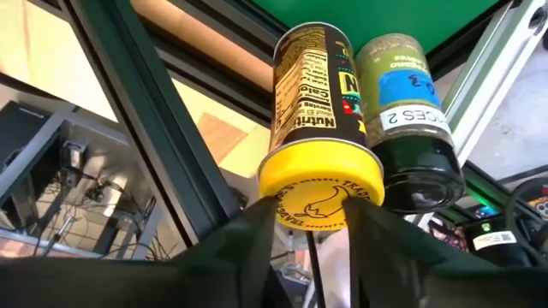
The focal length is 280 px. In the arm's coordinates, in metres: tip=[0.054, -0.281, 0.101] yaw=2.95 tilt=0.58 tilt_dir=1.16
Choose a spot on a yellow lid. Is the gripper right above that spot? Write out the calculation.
Yellow lid: at (321, 201)
Where the gripper would land: (302, 205)
Gap right in the image ≈ 0.007 m
Gap up in the image ≈ 0.006 m
Image right, in the arm's axes = (cos(yaw), sin(yaw)) = (cos(2.95), sin(2.95)) = (-0.982, 0.190)
Image up, in the arm's axes = (-sin(yaw), cos(yaw)) = (-0.190, -0.982)
Move = gap right × image right + gap up × image up = 0.007 × (-0.982, 0.190) + 0.006 × (-0.190, -0.982) = (-0.008, -0.005) m
Target = tip + move = (0.054, -0.281) + (-0.008, -0.005) = (0.046, -0.286) m
Distance to move = √((-0.008)² + (-0.005)²) = 0.009 m
Lined up (within 0.02 m)? 0.009 < 0.02, so yes
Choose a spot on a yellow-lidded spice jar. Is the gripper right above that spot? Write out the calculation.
Yellow-lidded spice jar: at (318, 121)
Where the gripper would land: (302, 205)
Gap right in the image ≈ 0.002 m
Gap up in the image ≈ 0.024 m
Image right, in the arm's axes = (cos(yaw), sin(yaw)) = (cos(2.95), sin(2.95)) = (-0.982, 0.190)
Image up, in the arm's axes = (-sin(yaw), cos(yaw)) = (-0.190, -0.982)
Move = gap right × image right + gap up × image up = 0.002 × (-0.982, 0.190) + 0.024 × (-0.190, -0.982) = (-0.007, -0.023) m
Target = tip + move = (0.054, -0.281) + (-0.007, -0.023) = (0.047, -0.304) m
Distance to move = √((-0.007)² + (-0.023)²) = 0.024 m
Lined up (within 0.02 m)? 0.024 ≥ 0.02, so no
